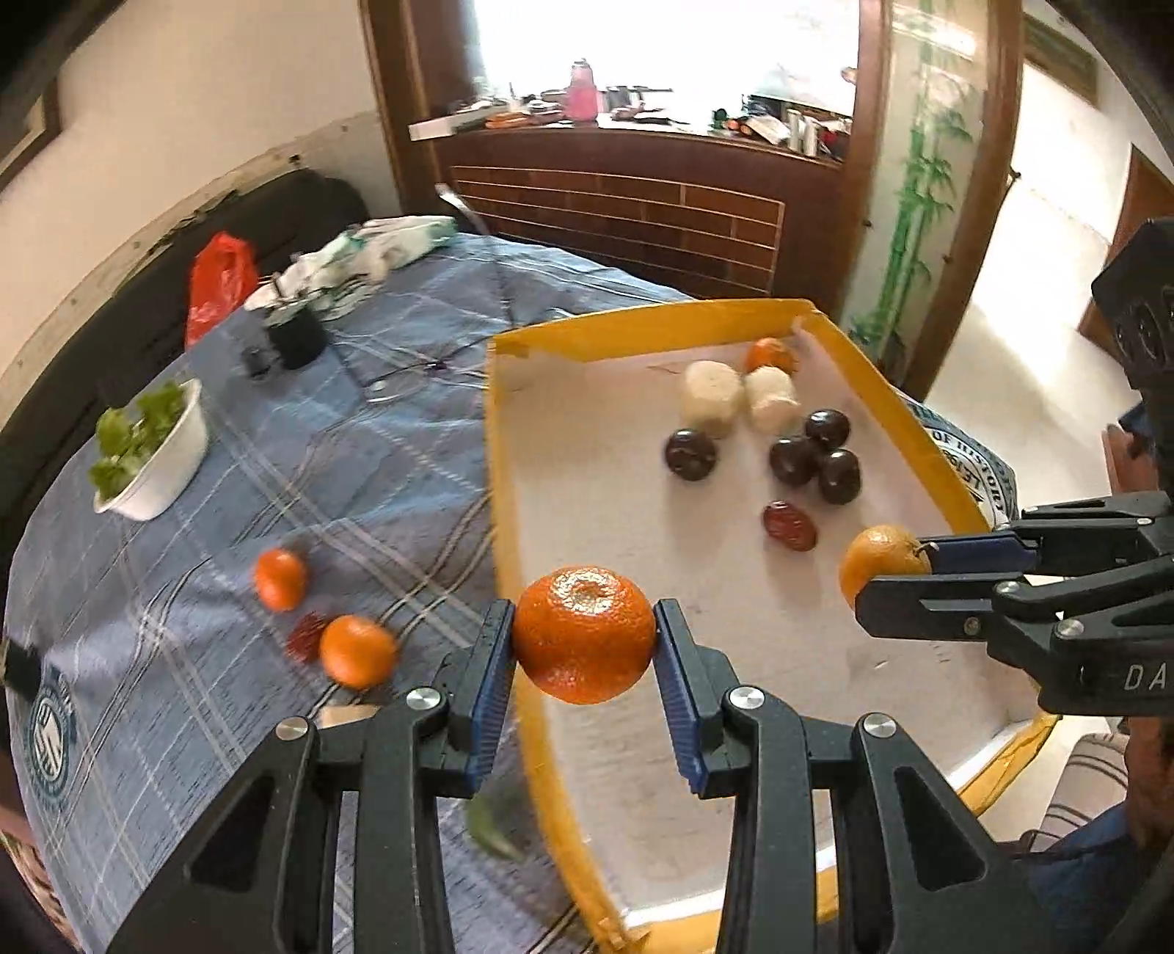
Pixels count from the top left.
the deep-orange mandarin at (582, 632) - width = 1.4 in
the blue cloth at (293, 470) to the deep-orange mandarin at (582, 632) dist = 11.1 in
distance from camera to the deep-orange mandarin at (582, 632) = 3.9 in
